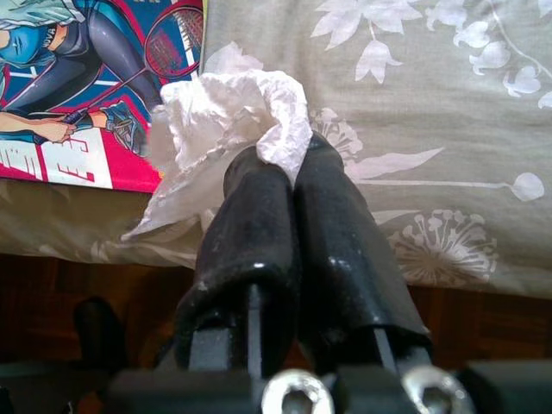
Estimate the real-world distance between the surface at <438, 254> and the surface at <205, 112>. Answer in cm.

Around 21.4 centimetres.

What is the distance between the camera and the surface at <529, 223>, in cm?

24.9 centimetres or so.

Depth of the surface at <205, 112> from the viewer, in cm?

The camera is 10.8 centimetres from the surface at <205, 112>.

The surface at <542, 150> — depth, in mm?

246 millimetres or so.

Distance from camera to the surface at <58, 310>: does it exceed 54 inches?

No.

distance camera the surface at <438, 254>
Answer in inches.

Somewhere near 10.0 inches.

